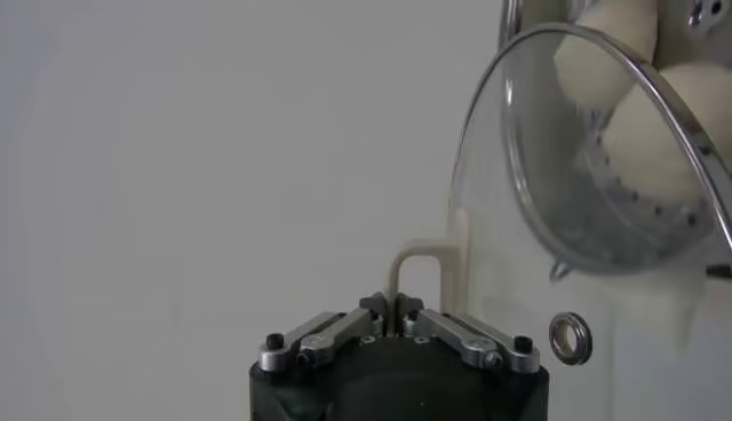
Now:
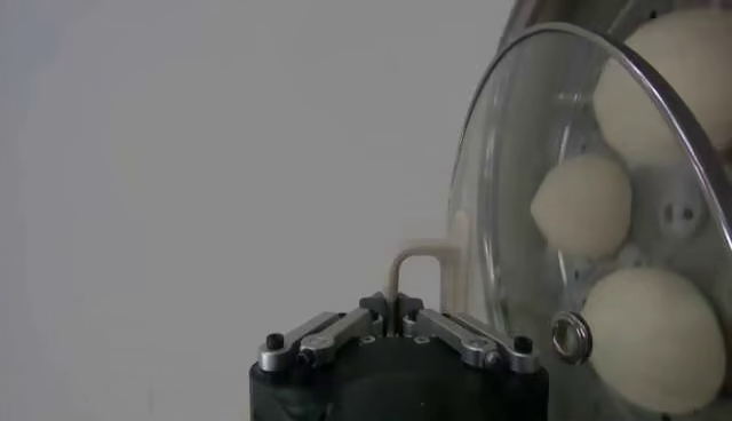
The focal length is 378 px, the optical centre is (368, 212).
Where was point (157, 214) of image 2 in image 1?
[172, 130]
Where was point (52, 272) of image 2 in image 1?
[70, 189]
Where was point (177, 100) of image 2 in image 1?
[191, 17]
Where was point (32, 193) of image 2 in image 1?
[50, 112]
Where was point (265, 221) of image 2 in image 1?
[278, 136]
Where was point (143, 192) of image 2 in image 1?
[158, 109]
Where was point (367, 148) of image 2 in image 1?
[377, 63]
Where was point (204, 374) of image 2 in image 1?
[219, 289]
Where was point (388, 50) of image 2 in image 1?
out of view
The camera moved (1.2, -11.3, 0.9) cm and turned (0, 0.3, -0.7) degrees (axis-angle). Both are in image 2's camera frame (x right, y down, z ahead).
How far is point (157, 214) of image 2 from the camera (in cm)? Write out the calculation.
Match in image 1: (172, 130)
Lens distortion: small
Without the rotation = (172, 130) rotated by (0, -0.3, 0.7) degrees = (171, 127)
Shift in y = 127 - 214 = -87 px
Pixels from centre = 127 - 212 = -85 px
Depth = (focal length × move down - pixels from centre × move ahead) / shift = (378 × (-11.3) - (-85) × 0.9) / (-87) = (-4271.4 - (-76.5)) / (-87) = -4194.9 / (-87) = 48.2 cm
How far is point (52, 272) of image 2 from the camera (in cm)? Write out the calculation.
Match in image 1: (70, 189)
Lens distortion: small
Without the rotation = (70, 189) rotated by (0, -0.3, 0.7) degrees = (67, 185)
Shift in y = 185 - 272 = -87 px
Pixels from centre = 185 - 212 = -27 px
Depth = (focal length × move down - pixels from centre × move ahead) / shift = (378 × (-11.3) - (-27) × 0.9) / (-87) = (-4271.4 - (-24.3)) / (-87) = -4247.1 / (-87) = 48.8 cm
